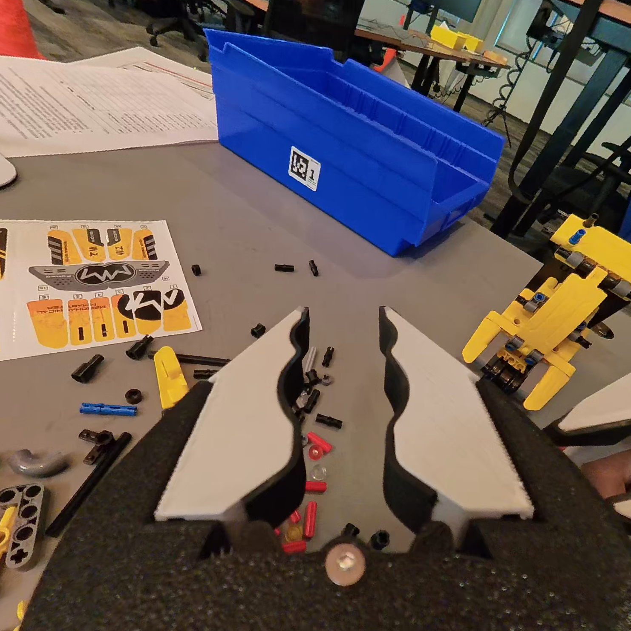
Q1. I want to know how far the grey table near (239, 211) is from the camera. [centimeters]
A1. 35.4 cm.

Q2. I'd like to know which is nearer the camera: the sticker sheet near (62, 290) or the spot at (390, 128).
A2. The sticker sheet near (62, 290).

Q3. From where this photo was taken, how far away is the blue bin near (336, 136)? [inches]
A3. 13.1 in.

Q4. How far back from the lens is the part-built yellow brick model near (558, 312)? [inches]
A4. 8.3 in.

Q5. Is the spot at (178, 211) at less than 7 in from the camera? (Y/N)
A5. N.

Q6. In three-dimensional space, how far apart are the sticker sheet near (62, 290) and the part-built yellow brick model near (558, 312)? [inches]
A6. 12.5 in.

